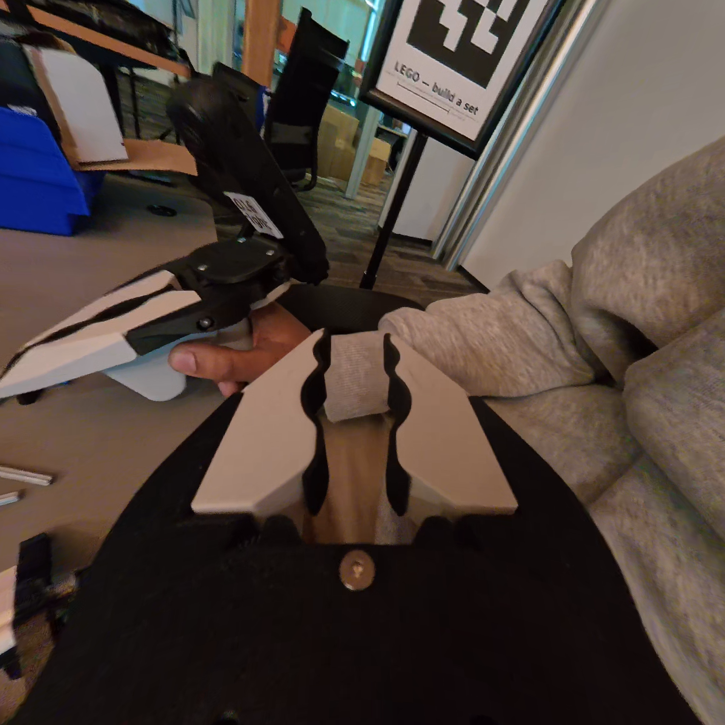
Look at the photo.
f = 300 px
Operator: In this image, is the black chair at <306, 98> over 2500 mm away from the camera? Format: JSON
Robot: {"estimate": false}
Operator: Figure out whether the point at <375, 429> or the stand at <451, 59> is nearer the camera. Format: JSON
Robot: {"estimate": "point at <375, 429>"}
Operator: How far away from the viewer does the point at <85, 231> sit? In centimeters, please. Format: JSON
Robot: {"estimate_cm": 32.3}
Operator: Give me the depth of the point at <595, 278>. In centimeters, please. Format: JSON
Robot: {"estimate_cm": 19.5}
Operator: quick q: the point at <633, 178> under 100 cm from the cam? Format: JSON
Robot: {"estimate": false}
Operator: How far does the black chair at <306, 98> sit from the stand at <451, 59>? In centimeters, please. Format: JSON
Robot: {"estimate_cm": 121.2}
